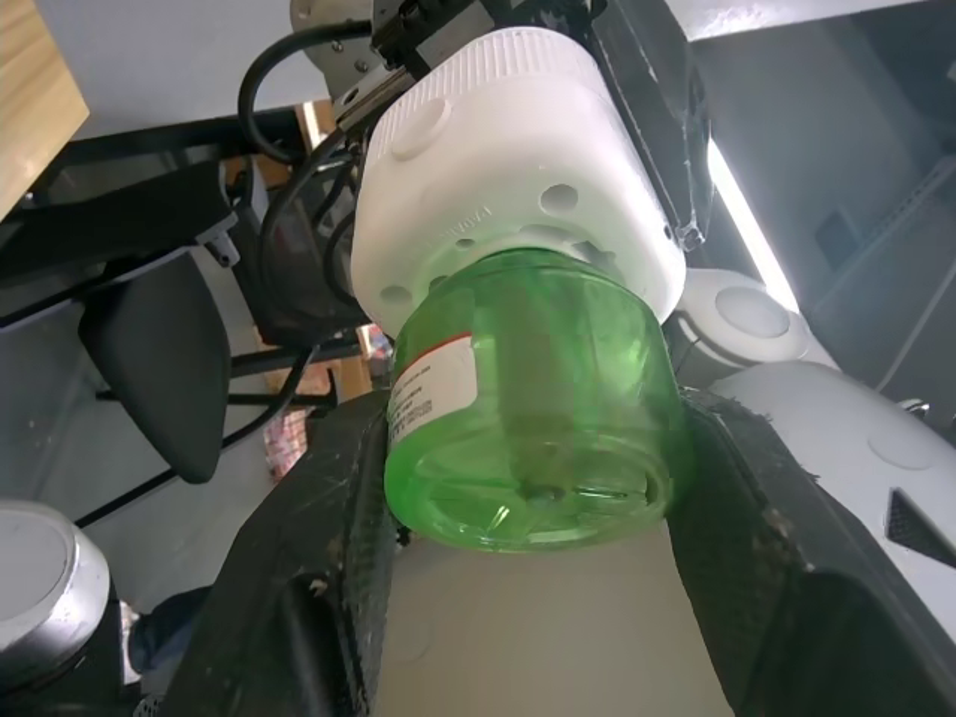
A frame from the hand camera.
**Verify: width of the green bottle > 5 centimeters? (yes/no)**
No.

